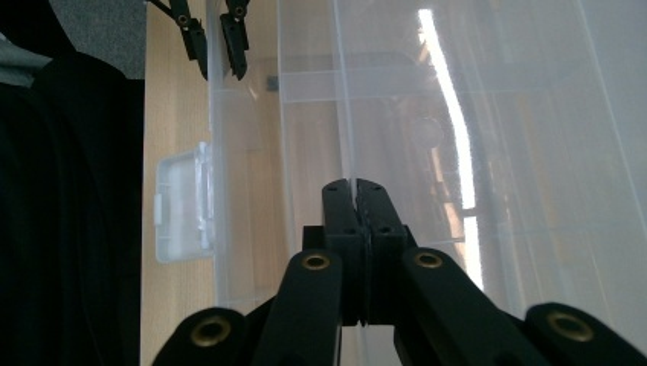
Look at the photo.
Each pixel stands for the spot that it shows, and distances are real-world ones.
Q: Please determine how far apart the point at [241, 70] and the point at [148, 22] are. Tell me briefly.
A: Straight line: 15.9 cm.
Q: Is the point at [270, 116] more than 40 cm from where the picture was taken?
A: no
Q: Depth-wise, the point at [258, 296] or the point at [148, 22]: which comes first? Tell me briefly.
A: the point at [258, 296]
Q: Please report the distance between the lens and the point at [37, 104]. Tell me briefly.
A: It's roughly 29.6 cm from the lens.
Q: What's the distance to the point at [86, 223] from the camera position? Tell me briefly.
A: Estimated at 27.0 cm.
